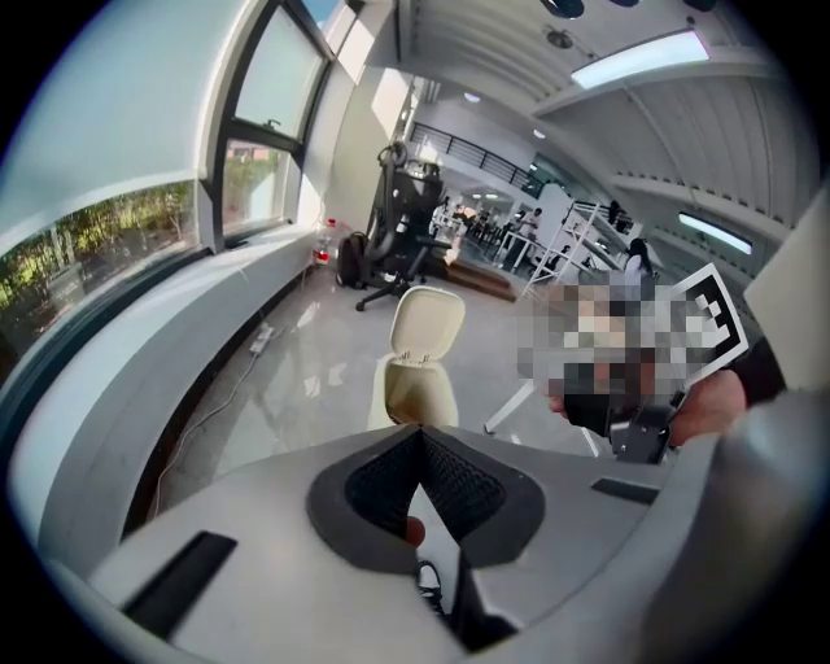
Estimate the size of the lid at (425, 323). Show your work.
Actual size ~ 18.2 cm
Edge pixels: (396, 314), (455, 334)
Size in pixels = sqrt((455 - 396)**2 + (334 - 314)**2) = 62 px
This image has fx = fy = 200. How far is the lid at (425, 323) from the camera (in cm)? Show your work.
Distance = focal length * actual size / size in pixels = 200 * 18.2 / 62 = 58.7 cm
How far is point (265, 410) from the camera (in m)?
0.639
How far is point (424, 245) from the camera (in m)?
1.118
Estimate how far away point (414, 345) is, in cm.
58.5
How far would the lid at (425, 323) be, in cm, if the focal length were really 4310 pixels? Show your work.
Distance = focal length * actual size / size in pixels = 4310 * 18.2 / 62 = 1265.2 cm
